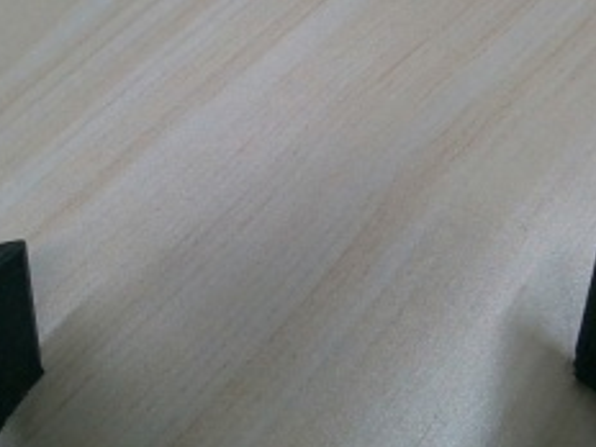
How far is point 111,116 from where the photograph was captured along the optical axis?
0.393 ft

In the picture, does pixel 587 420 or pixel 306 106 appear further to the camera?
pixel 306 106

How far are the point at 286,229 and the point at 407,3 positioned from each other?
70mm

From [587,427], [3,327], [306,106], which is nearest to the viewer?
[3,327]

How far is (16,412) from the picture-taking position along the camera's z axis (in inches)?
3.60

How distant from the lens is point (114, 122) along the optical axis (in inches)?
4.70

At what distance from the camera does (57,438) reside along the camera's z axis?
90 mm

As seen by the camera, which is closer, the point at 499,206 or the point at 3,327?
the point at 3,327

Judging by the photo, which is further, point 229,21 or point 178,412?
point 229,21

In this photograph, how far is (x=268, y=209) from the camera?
112 millimetres

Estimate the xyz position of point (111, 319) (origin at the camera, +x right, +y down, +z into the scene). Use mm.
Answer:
(-34, 18, 100)

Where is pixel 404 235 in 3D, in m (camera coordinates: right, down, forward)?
(0.021, 0.002, 0.112)

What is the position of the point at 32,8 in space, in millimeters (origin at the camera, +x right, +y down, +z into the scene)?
(-66, -53, 133)

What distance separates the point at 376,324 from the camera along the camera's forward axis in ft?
0.34

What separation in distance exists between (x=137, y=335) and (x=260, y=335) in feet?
0.07

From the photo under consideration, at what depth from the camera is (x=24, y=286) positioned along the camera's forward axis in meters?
0.08

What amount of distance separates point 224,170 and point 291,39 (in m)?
0.04

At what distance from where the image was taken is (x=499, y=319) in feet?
0.34

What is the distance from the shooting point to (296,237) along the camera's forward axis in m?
0.11

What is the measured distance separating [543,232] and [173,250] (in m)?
0.07

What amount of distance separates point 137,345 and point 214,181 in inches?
1.44

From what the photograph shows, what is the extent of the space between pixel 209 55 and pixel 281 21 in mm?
20

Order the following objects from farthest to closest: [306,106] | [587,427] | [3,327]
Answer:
[306,106]
[587,427]
[3,327]
